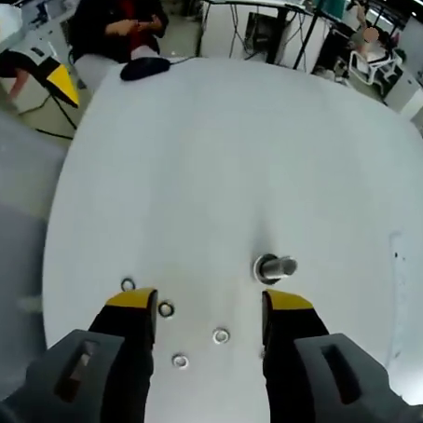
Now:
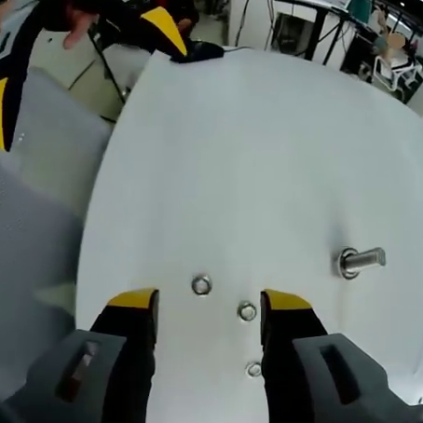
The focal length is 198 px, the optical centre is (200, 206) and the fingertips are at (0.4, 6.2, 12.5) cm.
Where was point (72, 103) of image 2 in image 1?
[27, 133]
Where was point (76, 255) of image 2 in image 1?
[43, 263]
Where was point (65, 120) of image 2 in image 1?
[25, 148]
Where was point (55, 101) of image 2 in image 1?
[13, 133]
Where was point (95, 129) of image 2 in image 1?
[50, 152]
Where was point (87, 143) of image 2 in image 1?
[45, 164]
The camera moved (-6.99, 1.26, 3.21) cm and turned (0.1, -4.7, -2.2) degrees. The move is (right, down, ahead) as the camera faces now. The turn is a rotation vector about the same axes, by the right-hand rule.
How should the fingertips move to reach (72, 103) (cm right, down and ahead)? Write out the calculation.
In image 1: (27, 133)
Lens distortion: too large to triangulate
Depth by eye ≈ 19.2 cm
Right of the camera ≈ -16.8 cm
Down from the camera ≈ -13.4 cm
Offset = (right, down, depth) - fingertips = (-16.8, -13.4, 19.2) - (0.4, 6.2, 12.5) = (-17.2, -19.6, 6.7) cm
Between the fingers? no
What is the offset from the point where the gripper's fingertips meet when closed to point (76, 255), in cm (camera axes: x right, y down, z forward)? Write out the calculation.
In image 1: (43, 263)
Lens distortion: too large to triangulate
Depth by eye ≈ 20.5 cm
Right of the camera ≈ -15.4 cm
Down from the camera ≈ 6.1 cm
Offset = (right, down, depth) - fingertips = (-15.4, 6.1, 20.5) - (0.4, 6.2, 12.5) = (-15.8, -0.1, 8.0) cm
Between the fingers? no
